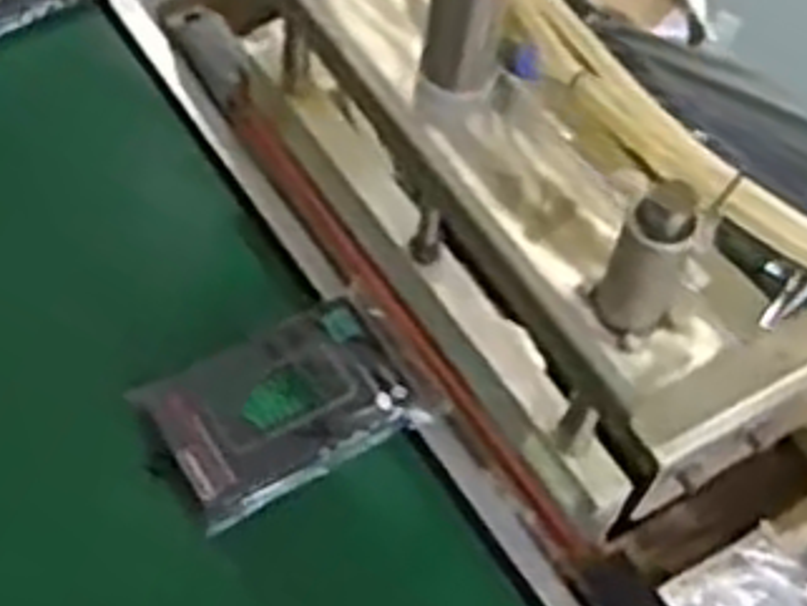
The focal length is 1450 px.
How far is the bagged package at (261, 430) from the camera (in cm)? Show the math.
Endpoints: (163, 467), (387, 346)
Real size ≈ 14.4 cm
Size in pixels = √((387 - 163)² + (467 - 346)²) = 255 px
Depth = focal length × real size / size in pixels = 1450 × 14.4 / 255 = 81.9 cm
